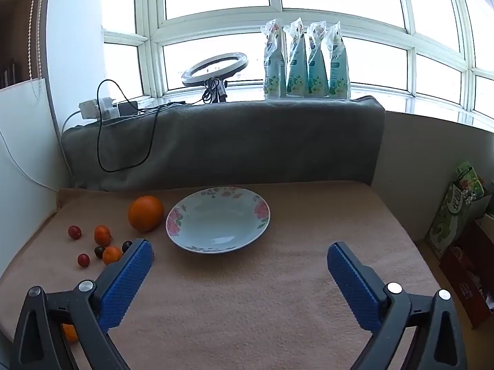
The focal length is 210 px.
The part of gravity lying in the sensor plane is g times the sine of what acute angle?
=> 60°
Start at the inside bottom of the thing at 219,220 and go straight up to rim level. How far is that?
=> 0.024m
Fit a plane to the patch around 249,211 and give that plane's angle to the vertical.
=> 65°
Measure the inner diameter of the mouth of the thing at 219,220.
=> 0.164m
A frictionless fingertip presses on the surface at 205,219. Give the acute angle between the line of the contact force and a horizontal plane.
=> 81°
